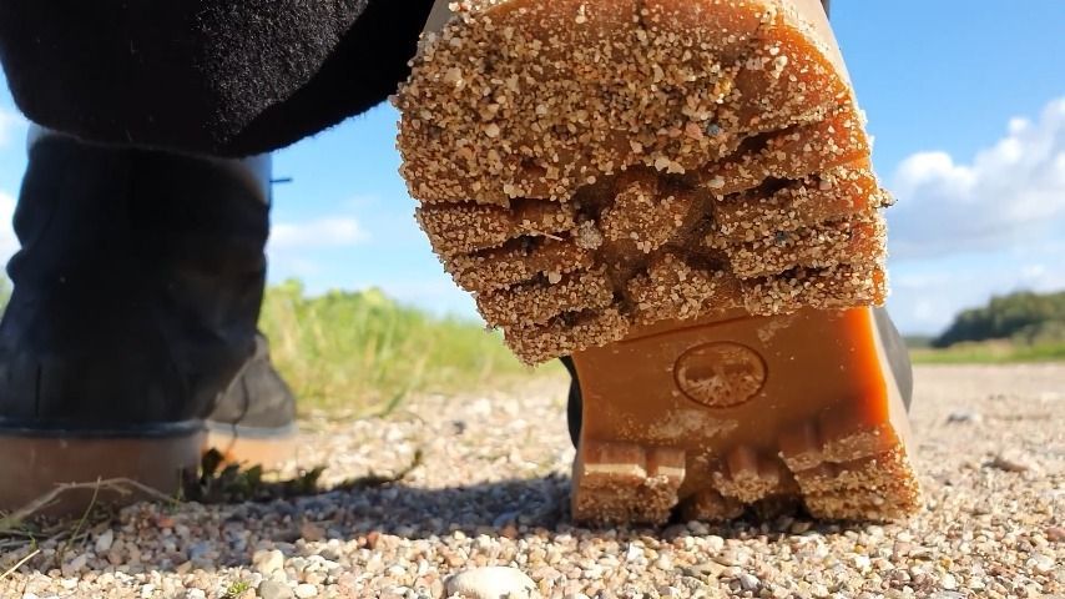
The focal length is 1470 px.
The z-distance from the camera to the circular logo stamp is 409 mm.
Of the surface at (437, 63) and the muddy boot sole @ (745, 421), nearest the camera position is the surface at (437, 63).
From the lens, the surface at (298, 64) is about 385 mm away.
